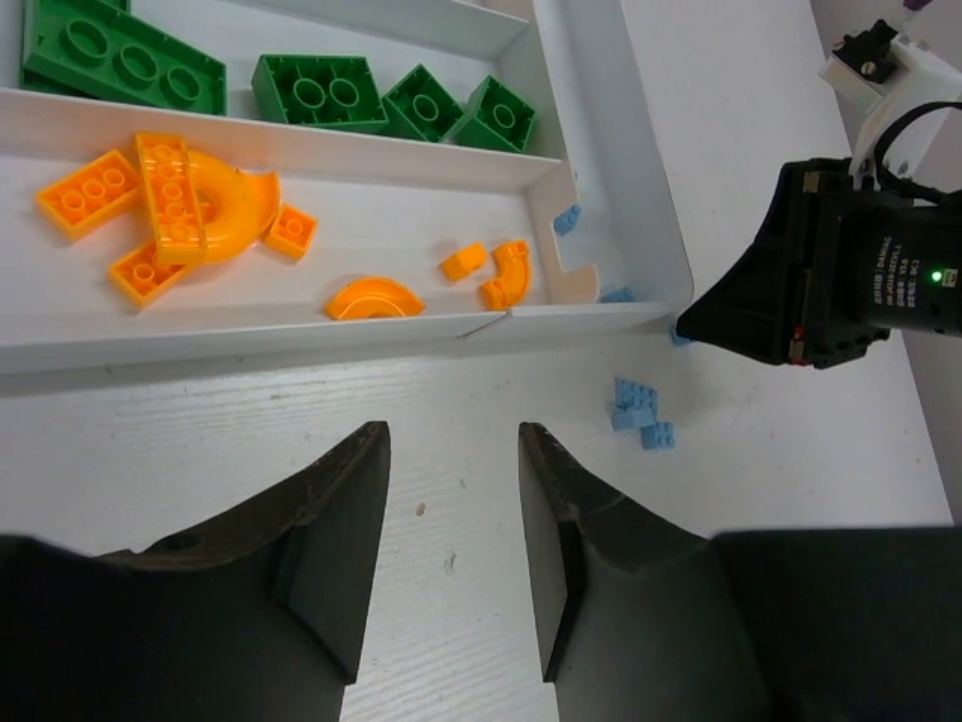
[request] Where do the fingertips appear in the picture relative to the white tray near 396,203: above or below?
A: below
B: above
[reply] A: below
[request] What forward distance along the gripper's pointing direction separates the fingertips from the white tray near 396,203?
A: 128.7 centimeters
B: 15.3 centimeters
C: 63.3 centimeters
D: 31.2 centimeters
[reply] B: 15.3 centimeters
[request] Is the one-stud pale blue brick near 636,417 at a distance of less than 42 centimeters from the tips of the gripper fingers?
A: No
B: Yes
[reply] B: Yes
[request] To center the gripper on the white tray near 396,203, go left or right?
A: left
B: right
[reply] A: left
